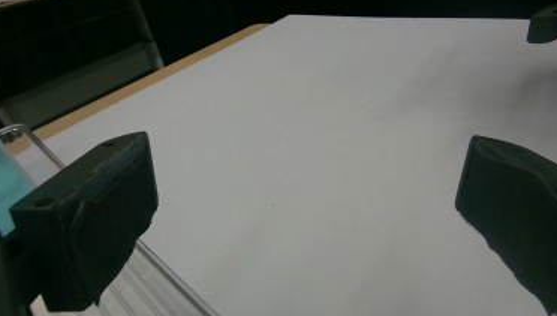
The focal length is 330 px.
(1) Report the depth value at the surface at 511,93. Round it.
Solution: 31 cm from the camera.
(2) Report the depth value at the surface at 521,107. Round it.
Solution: 29 cm from the camera.
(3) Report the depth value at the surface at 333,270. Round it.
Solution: 19 cm from the camera.
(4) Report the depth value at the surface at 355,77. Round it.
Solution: 39 cm from the camera.
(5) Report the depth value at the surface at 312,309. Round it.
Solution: 17 cm from the camera.
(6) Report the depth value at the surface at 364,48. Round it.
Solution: 46 cm from the camera.
